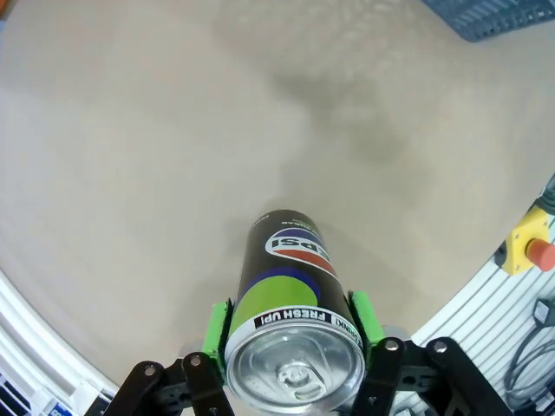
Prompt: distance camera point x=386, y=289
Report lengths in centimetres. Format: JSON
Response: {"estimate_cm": 27.4}

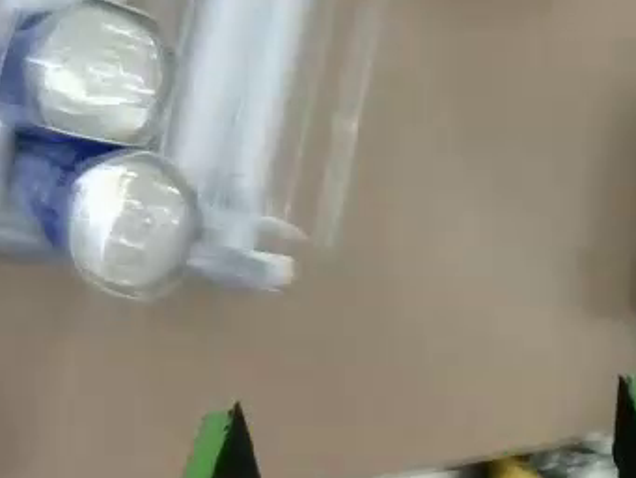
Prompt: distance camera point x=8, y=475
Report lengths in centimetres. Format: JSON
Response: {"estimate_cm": 35.6}

